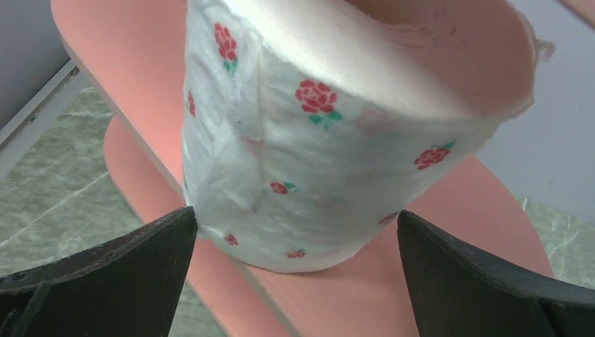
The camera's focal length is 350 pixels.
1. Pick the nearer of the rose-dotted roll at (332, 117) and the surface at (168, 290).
rose-dotted roll at (332, 117)
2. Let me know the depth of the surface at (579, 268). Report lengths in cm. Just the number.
48.7
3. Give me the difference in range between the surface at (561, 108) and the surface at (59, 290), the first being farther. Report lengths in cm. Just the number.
33.0
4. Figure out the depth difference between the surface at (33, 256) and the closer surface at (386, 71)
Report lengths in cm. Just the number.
23.9
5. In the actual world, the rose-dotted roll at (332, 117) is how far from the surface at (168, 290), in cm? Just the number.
8.7
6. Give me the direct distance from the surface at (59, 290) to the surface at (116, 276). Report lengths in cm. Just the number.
2.0
